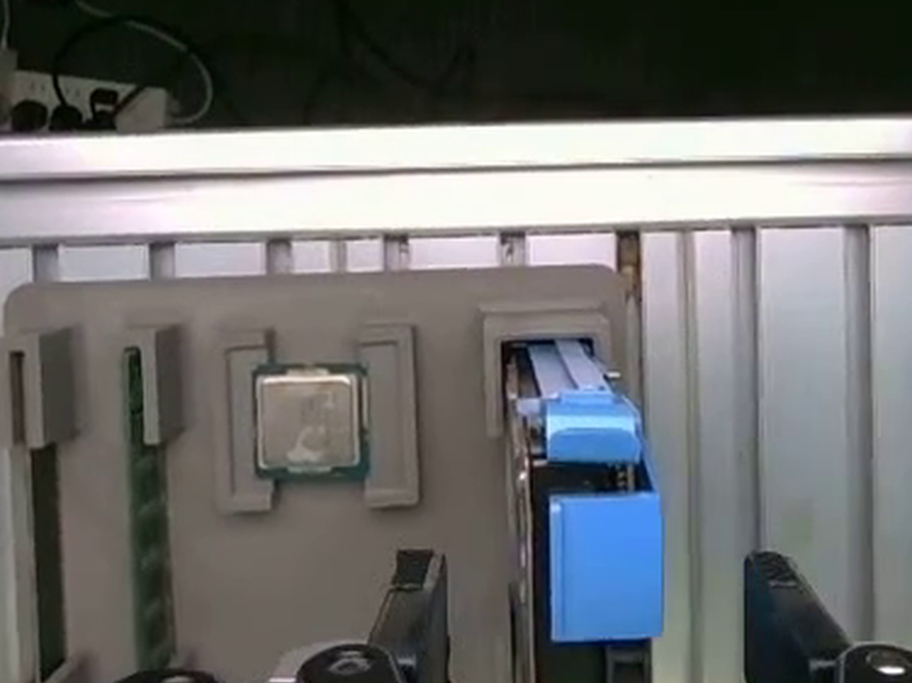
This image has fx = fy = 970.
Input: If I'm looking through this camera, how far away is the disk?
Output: approx. 17.4 centimetres
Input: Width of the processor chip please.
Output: approx. 3.7 centimetres
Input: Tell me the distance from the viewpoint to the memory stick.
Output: approx. 30.7 centimetres
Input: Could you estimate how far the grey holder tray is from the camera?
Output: approx. 32.2 centimetres
